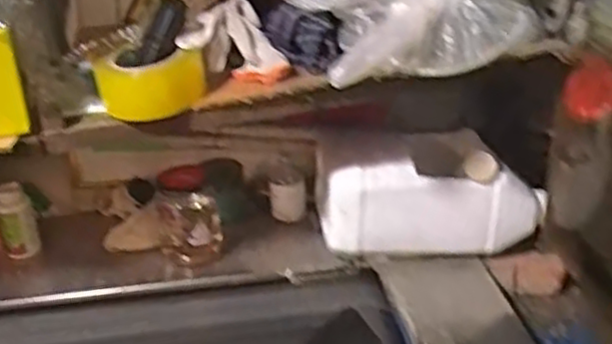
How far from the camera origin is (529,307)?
0.96 meters

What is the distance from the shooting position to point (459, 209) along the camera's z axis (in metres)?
0.94

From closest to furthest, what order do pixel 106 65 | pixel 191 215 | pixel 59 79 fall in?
pixel 106 65 < pixel 59 79 < pixel 191 215

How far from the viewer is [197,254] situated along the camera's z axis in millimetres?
989

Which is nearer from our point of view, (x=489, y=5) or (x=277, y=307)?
(x=489, y=5)

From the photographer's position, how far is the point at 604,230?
0.90 m

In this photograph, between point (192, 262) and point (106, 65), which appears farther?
point (192, 262)

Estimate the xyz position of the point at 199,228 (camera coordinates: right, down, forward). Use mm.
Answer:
(-141, 75, 952)

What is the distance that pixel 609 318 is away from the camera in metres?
0.94

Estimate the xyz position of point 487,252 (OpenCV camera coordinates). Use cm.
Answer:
(23.1, 10.4, 96.6)

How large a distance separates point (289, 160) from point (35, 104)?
0.42m

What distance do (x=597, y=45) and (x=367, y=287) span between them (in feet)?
1.29

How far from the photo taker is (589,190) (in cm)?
90.3

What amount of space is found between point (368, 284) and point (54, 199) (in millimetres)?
504

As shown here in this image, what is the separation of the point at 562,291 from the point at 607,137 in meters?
0.25

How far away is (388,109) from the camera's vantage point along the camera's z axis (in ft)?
3.72

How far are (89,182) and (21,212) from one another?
135 mm

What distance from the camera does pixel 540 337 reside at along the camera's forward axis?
2.989 feet

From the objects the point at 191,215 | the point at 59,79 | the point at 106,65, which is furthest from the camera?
the point at 191,215

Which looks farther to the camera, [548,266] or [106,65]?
[548,266]

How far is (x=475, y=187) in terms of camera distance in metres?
0.93

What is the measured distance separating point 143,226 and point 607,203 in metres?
0.59

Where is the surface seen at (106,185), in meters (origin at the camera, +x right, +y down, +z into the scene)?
(-0.312, 0.022, 1.111)
